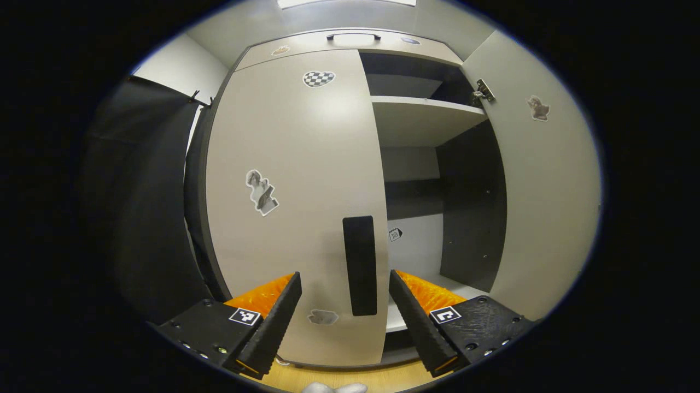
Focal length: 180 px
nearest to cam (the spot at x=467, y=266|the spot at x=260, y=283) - the spot at x=260, y=283
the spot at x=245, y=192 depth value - 190 mm
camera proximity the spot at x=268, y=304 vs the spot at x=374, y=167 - the spot at x=268, y=304
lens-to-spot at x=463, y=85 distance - 234 mm
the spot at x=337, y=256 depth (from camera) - 193 mm
